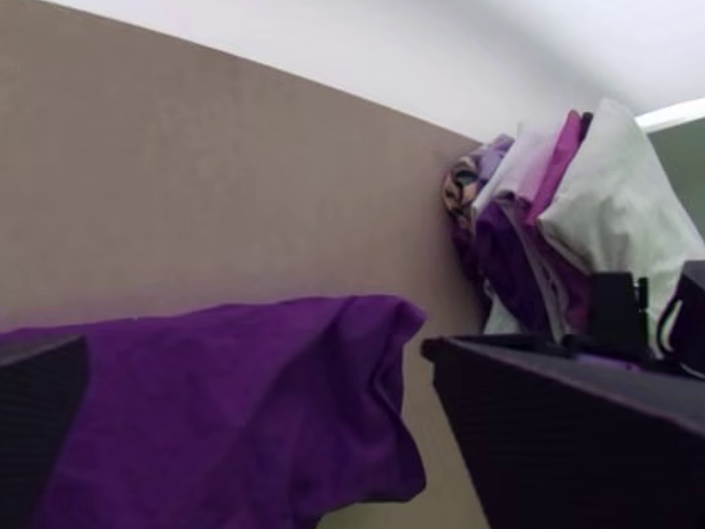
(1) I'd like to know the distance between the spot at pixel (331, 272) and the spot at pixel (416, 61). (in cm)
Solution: 28.4 centimeters
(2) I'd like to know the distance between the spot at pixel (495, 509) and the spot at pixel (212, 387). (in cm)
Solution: 26.1 centimeters
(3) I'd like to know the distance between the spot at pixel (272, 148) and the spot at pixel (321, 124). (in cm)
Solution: 7.0 centimeters
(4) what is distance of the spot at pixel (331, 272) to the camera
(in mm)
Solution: 506 millimeters
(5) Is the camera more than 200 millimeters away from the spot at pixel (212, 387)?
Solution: yes
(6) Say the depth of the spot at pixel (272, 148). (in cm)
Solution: 47.3 centimeters
